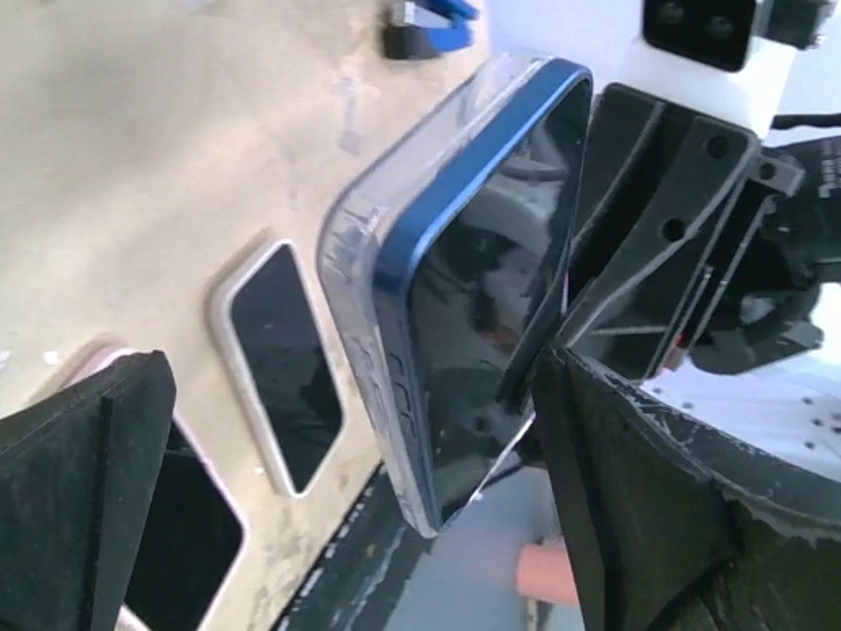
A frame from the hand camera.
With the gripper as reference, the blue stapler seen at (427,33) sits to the right.
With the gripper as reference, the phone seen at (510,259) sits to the right.
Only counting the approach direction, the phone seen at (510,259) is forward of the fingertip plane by 23 millimetres.
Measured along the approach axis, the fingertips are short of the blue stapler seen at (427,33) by 413 millimetres.
